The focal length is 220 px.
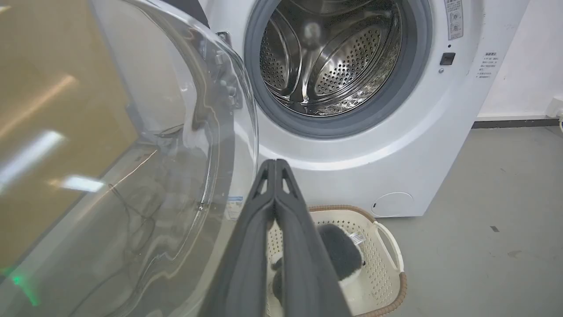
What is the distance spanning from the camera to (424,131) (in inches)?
17.94

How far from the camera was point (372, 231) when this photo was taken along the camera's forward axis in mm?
494

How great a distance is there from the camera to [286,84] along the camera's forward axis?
796 mm

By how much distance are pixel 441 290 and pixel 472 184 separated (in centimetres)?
45.0

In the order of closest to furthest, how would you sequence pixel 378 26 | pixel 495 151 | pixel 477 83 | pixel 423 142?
pixel 477 83
pixel 423 142
pixel 378 26
pixel 495 151

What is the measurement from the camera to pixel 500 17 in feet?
1.053

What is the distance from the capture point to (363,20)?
655 millimetres

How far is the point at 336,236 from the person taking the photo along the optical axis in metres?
0.499

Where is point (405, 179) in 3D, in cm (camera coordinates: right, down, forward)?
(32.2, 7.0, 54.3)

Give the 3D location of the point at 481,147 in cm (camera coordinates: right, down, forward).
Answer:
(89.3, -2.1, 90.9)

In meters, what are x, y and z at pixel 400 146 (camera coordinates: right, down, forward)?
(0.274, -0.012, 0.485)

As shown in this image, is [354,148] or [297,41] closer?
[354,148]

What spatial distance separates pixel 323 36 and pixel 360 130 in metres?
0.401

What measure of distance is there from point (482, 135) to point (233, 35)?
1.209 meters

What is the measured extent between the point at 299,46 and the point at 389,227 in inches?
25.43

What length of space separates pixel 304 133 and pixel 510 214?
0.734 meters

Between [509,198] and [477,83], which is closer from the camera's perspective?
[477,83]

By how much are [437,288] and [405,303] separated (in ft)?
0.314

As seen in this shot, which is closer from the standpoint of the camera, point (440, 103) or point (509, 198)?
point (440, 103)

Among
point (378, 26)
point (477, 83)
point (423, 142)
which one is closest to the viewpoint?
point (477, 83)

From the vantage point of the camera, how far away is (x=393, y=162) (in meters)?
0.509

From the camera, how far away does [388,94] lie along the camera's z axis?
17.55 inches

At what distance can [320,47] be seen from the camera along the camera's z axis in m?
0.717
